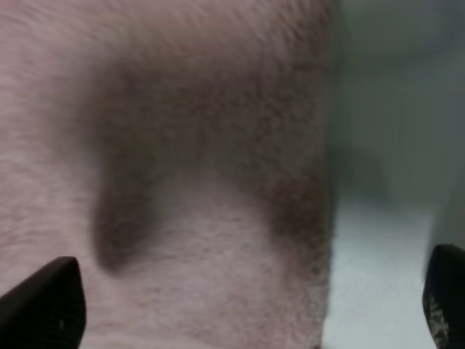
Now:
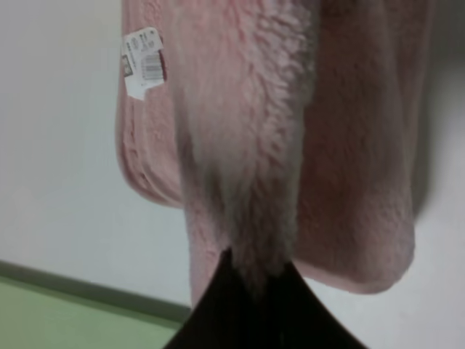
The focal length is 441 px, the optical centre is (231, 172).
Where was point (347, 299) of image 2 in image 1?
out of view
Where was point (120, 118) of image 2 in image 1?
out of view
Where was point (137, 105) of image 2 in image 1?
out of view
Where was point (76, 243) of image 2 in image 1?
out of view
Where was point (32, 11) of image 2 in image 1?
out of view
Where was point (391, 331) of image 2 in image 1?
out of view
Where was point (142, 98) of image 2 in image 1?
out of view
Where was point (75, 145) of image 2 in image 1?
out of view
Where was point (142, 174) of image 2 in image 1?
out of view
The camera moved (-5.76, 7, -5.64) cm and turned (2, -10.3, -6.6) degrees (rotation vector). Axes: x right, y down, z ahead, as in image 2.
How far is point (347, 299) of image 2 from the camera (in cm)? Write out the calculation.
Same point in image 1: out of view, so can't triangulate
Depth ≈ 21.8 cm
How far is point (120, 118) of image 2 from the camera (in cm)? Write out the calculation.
Same point in image 1: out of view, so can't triangulate
Depth ≈ 22.7 cm
